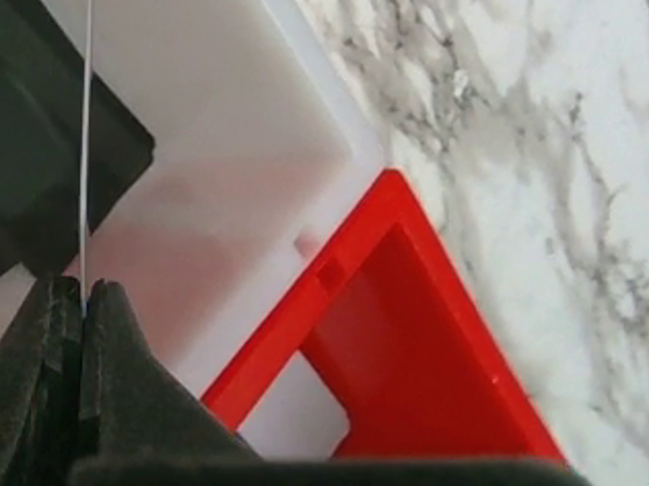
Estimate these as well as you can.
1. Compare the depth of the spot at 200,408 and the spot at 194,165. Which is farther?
spot at 194,165
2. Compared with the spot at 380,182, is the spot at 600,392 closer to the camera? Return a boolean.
false
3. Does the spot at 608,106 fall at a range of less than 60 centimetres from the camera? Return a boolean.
true
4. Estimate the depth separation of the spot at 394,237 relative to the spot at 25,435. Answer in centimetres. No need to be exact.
16
